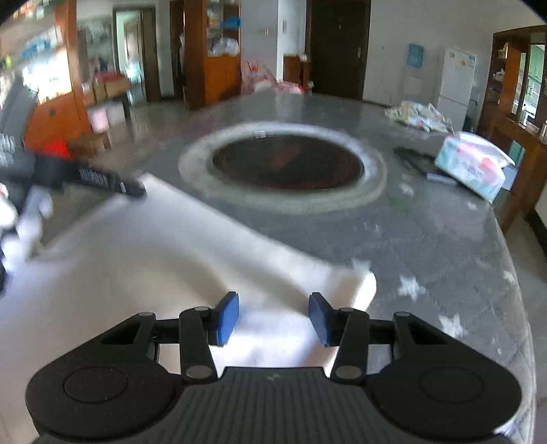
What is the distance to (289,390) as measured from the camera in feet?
0.16

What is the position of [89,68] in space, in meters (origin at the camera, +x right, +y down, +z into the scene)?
(-3.168, -2.897, 2.739)

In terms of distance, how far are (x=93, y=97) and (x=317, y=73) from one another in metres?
3.59

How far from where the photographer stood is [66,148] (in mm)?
1220

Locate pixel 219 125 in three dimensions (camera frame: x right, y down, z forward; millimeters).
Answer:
(-114, -237, 495)

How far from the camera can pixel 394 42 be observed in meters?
2.69

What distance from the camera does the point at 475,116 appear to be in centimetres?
256.8

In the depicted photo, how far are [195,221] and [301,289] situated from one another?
0.425 feet

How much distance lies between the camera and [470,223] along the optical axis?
0.26 m

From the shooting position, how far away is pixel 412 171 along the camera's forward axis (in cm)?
35.4

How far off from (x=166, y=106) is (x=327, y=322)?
455.2cm

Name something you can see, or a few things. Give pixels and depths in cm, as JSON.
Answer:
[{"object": "cloth", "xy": [137, 260], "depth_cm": 20.3}]

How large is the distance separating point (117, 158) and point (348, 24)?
14.248 feet

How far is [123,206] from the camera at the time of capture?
0.872ft

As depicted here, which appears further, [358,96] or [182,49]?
[358,96]

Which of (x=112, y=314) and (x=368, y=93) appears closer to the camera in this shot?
(x=112, y=314)

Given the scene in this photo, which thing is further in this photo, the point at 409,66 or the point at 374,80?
the point at 374,80

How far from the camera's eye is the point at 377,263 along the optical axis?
0.21 metres
